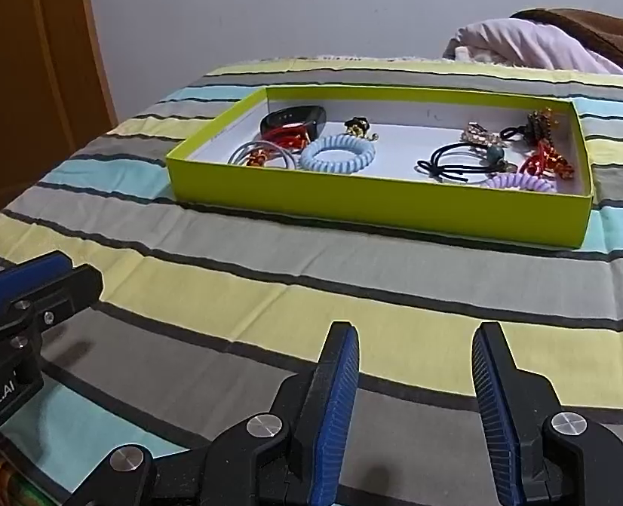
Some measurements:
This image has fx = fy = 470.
camera to the surface at <277, 12> distance pls
Give it in centimeters.
Around 129 cm.
The surface at <558, 350> from the surface at <215, 19>, distance in centimeters?
roughly 140 cm
Depth check: is the surface at <558, 350> in front of the surface at <277, 262> from the camera's point of view?
yes
What's the camera depth reading for the surface at <44, 181> in centimeters?
42 cm from the camera.
which is deeper the surface at <584, 395> or the surface at <87, 422>
I think the surface at <87, 422>.
How far is the surface at <215, 19> from me, looking through this camera in centimeters?
Depth: 129 cm.
